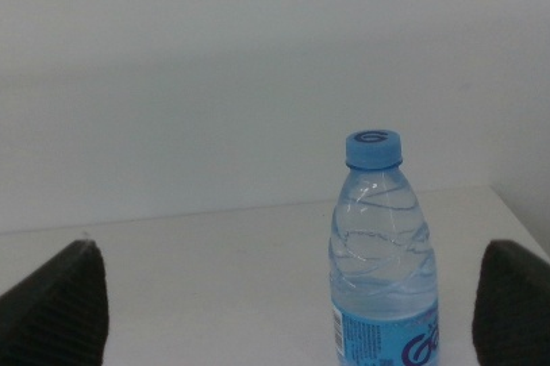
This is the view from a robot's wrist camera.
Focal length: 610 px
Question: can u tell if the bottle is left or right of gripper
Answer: Looks like right.

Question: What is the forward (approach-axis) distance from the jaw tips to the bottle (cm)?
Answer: Approximately 20.6cm.

